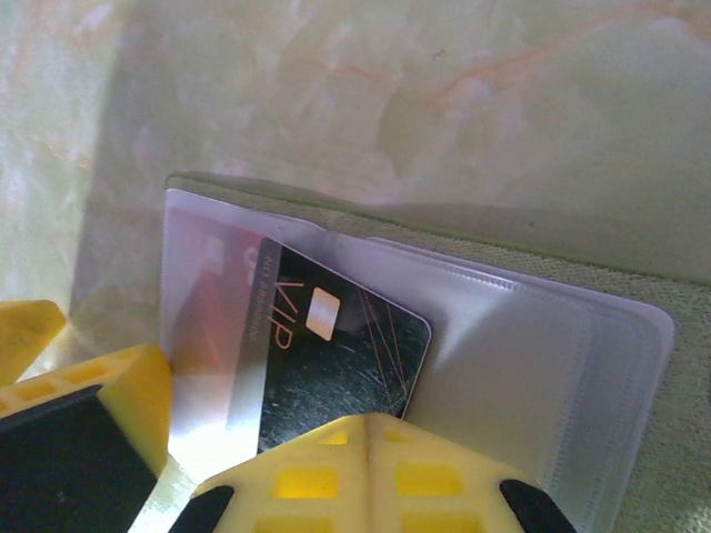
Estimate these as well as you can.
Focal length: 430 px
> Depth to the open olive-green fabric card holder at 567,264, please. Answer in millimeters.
87
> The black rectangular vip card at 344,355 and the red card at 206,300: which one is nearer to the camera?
black rectangular vip card
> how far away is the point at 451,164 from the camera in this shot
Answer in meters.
0.099
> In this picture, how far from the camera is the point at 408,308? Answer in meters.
0.105
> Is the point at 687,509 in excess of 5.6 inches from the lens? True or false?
False
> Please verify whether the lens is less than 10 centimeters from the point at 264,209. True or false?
False
